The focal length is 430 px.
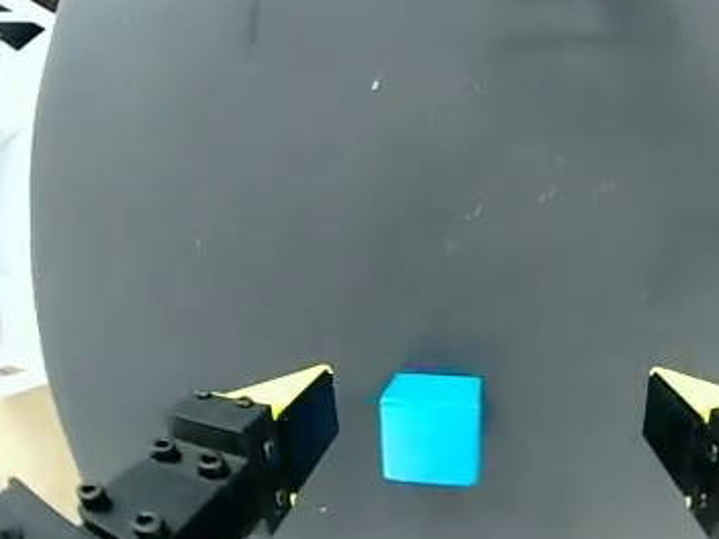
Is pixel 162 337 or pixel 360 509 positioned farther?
pixel 162 337

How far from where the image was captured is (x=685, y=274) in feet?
0.410

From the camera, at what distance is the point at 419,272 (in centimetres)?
15.2

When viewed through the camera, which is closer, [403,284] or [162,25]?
[403,284]

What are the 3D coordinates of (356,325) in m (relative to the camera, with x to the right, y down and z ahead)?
(-0.002, 0.021, 0.160)

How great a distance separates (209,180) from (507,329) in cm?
13.3

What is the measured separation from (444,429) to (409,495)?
5.7 centimetres

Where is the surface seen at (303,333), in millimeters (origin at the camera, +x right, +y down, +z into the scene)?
(-22, 25, 166)

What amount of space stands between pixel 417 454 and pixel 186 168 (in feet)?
0.478

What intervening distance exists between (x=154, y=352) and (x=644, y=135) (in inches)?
9.08

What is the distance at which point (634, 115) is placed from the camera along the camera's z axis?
12.6 centimetres

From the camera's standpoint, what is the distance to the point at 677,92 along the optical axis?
4.72 inches

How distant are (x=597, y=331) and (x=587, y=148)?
0.068 m

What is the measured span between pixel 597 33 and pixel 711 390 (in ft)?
0.444

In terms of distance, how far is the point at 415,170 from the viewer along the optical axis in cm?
15.0

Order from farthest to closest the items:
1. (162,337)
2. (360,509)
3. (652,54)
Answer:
(162,337) > (360,509) > (652,54)

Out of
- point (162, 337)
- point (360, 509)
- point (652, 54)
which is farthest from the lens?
point (162, 337)

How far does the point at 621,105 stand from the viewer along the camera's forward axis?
12.7cm

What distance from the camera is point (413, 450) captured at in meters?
0.127

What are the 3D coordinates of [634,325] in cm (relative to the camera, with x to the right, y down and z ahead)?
(9.7, 2.3, 13.2)

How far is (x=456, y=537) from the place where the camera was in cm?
15.6

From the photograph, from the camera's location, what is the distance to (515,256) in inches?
5.60

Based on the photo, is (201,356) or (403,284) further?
(201,356)
